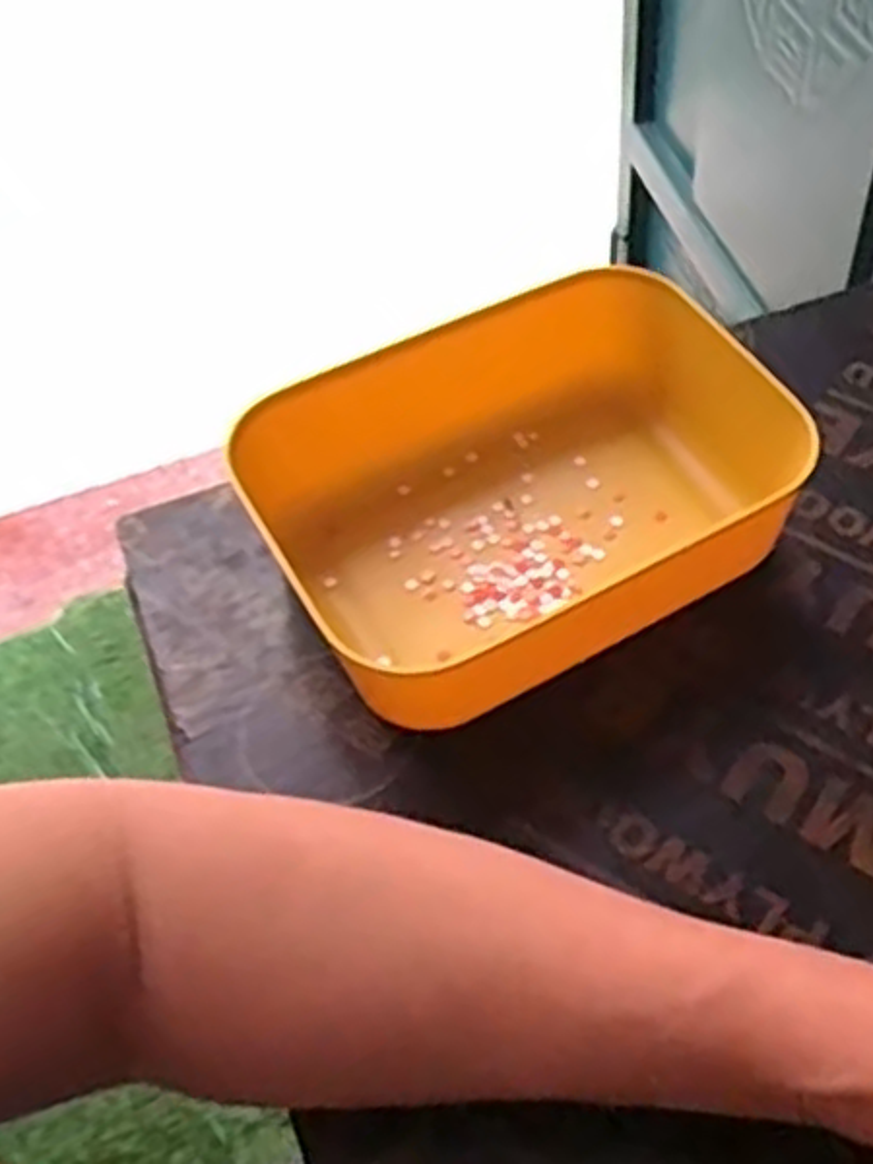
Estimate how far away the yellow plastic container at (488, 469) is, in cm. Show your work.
Edges: (302, 606), (762, 361)
True size ≈ 19.5 cm
Apparent size = √((762 - 302)² + (606 - 361)²) = 521 px
Focal length ≈ 1160 px
Distance = focal length · true size / apparent size = 1160 · 19.5 / 521 = 43.4 cm
